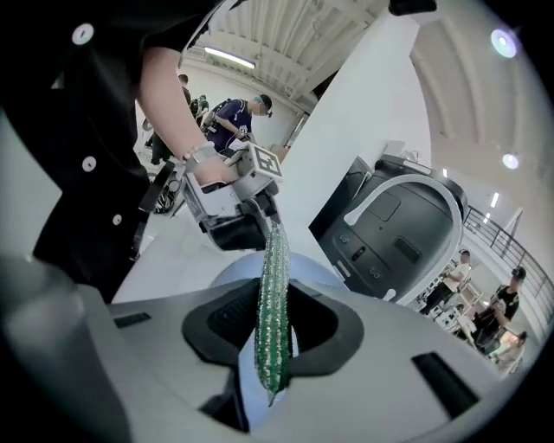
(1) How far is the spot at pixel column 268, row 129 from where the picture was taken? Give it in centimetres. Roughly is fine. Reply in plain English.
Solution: The z-distance from the camera to the spot at pixel column 268, row 129 is 291 centimetres.
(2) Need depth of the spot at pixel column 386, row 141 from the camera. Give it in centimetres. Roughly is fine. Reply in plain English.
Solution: The spot at pixel column 386, row 141 sits 129 centimetres from the camera.
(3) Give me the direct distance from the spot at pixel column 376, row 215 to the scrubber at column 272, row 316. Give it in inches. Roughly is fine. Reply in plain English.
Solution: A straight line from the spot at pixel column 376, row 215 to the scrubber at column 272, row 316 would be 26 inches long.
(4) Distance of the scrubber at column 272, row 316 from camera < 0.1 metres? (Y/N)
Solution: Y
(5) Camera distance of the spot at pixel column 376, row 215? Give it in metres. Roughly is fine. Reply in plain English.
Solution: The z-distance from the camera to the spot at pixel column 376, row 215 is 0.53 metres.
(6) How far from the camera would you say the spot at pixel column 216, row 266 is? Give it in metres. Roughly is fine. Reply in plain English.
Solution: In this image, the depth of the spot at pixel column 216, row 266 is roughly 0.23 metres.
